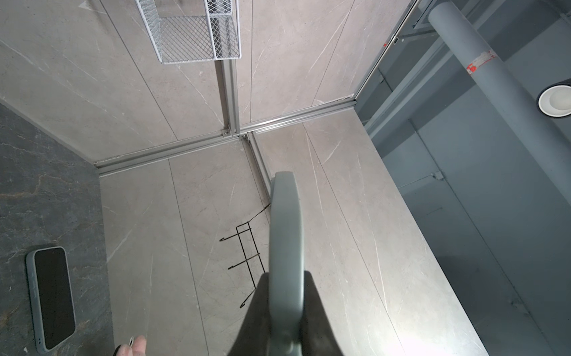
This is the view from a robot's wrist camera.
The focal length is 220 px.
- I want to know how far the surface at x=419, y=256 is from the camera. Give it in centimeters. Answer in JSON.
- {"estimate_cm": 78.0}
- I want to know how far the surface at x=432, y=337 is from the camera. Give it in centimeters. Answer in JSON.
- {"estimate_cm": 70.8}
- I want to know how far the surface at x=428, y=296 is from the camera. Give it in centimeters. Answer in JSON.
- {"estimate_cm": 74.2}
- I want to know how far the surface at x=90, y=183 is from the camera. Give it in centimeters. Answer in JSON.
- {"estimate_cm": 60.7}
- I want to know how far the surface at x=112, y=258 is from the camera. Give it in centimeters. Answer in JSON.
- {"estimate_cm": 65.0}
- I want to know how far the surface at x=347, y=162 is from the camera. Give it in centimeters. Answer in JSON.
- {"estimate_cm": 86.1}
